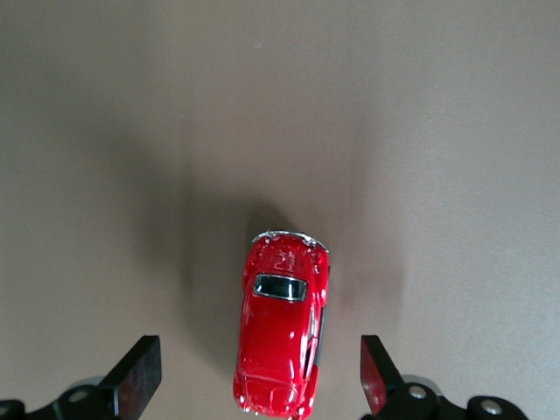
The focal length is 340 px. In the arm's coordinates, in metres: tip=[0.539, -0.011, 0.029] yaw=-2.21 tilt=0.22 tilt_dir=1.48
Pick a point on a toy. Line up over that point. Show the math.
Toy: pixel (283, 337)
Spot straight below the gripper: (261, 342)
Offset right in the picture: about 0.013 m
Offset up in the picture: about 0.008 m
Picture right, in the arm's axes = (cos(yaw), sin(yaw)) = (cos(-2.21), sin(-2.21)) = (-0.597, -0.803)
Picture up, in the arm's axes = (-sin(yaw), cos(yaw)) = (0.803, -0.597)
Move = offset right * picture right + offset up * picture up = 0.013 * (-0.597, -0.803) + 0.008 * (0.803, -0.597) = (-0.001, -0.015) m
Target = tip + move = (0.539, -0.011) + (-0.001, -0.015) = (0.538, -0.026) m
Distance to move = sqrt((-0.001)^2 + (-0.015)^2) = 0.015 m
Lined up before moving (within 0.02 m)? 0.015 < 0.02, so yes
